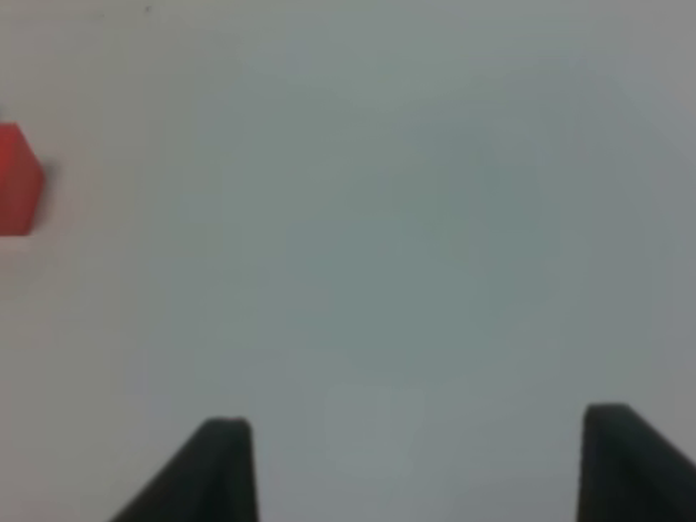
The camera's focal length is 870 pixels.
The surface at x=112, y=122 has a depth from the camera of 48 cm.
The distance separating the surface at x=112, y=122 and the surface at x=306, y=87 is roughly 11 cm.
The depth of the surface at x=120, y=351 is 40 cm.
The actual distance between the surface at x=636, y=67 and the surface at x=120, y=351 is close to 32 cm.
